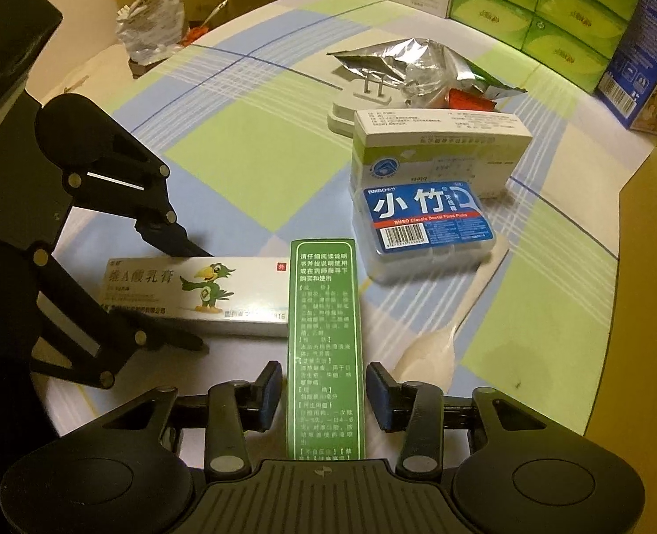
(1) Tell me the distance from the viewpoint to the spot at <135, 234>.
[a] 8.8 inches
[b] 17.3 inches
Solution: [a]
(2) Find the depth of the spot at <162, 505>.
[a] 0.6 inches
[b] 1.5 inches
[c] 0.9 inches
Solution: [b]
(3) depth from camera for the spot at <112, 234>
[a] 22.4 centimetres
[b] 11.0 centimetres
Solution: [a]
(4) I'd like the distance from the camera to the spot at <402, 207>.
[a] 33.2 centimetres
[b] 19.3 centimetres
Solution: [b]
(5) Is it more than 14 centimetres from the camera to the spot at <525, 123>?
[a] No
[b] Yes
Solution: [b]
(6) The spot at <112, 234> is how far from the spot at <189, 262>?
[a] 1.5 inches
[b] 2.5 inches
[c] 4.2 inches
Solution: [c]
